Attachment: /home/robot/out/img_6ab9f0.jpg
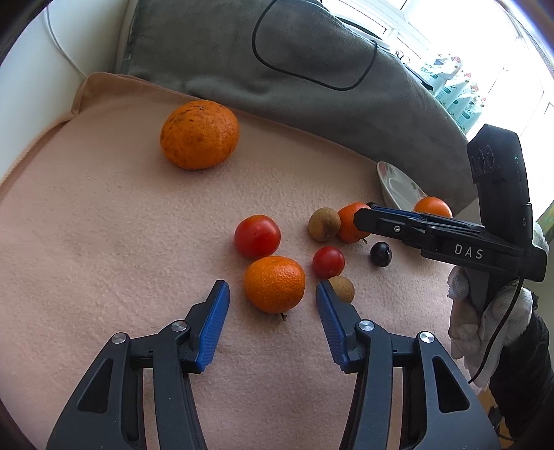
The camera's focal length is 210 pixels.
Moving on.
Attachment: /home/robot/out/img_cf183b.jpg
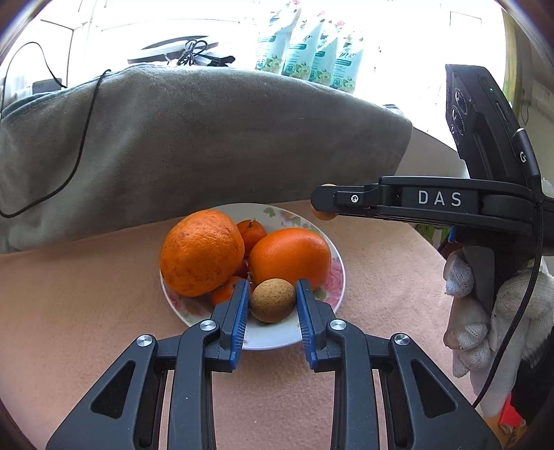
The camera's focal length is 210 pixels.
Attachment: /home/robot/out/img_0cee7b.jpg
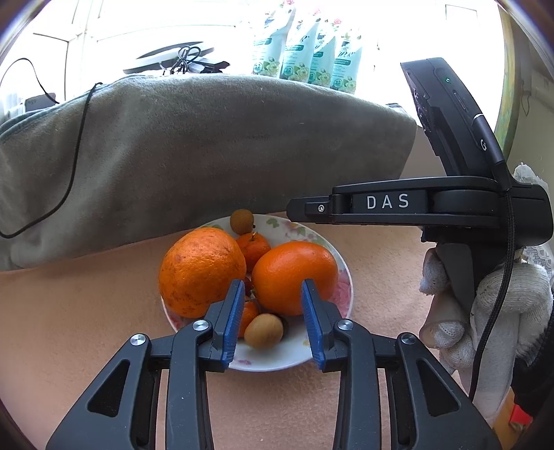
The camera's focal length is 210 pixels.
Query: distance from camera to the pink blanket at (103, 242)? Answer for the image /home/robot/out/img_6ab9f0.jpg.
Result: Roughly 105 millimeters
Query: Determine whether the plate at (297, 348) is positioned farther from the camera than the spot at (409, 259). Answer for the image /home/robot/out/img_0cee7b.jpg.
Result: Nope
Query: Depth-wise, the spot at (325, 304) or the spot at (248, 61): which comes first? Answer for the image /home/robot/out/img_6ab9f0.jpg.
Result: The spot at (325, 304)
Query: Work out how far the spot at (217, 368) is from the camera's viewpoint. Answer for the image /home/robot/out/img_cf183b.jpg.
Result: Roughly 64 millimeters
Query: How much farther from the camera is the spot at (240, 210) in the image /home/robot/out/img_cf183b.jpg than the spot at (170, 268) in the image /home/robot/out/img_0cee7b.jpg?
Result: 137 millimeters
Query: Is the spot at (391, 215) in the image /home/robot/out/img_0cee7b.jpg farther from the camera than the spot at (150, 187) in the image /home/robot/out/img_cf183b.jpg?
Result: Nope
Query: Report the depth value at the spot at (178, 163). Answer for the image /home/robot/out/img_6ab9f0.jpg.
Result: Roughly 160 millimeters
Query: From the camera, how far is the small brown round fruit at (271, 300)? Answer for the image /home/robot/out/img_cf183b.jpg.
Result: Roughly 110 millimeters
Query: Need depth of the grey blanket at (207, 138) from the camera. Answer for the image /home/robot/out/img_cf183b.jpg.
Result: Roughly 195 millimeters
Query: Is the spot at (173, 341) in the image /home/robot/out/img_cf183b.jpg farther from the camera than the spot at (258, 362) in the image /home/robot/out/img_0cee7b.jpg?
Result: Nope
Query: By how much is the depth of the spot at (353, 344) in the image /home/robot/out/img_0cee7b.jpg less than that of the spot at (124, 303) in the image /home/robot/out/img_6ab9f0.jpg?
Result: 30 millimeters
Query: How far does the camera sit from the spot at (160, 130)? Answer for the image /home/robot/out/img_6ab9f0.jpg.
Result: Roughly 190 millimeters
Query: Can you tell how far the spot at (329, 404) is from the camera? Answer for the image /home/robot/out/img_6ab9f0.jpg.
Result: Roughly 97 millimeters
